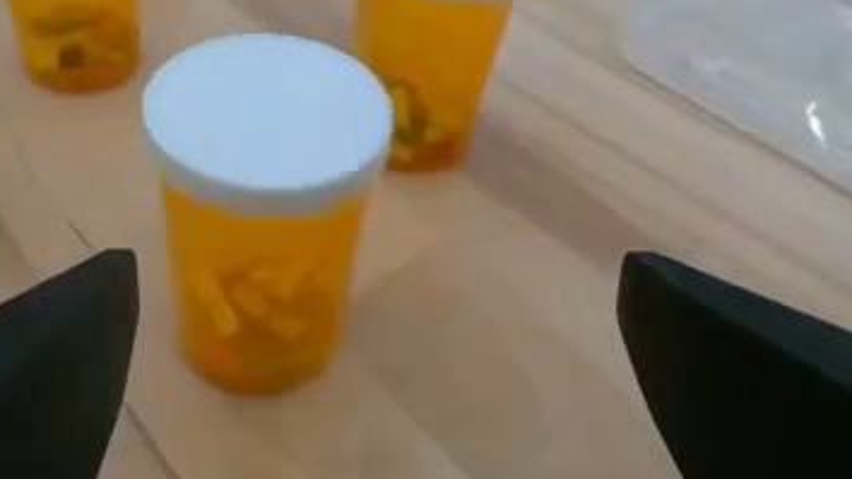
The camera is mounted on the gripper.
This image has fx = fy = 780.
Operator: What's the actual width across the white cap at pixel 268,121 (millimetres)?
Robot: About 43mm
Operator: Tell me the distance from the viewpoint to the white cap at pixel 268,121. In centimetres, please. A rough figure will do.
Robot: About 14cm
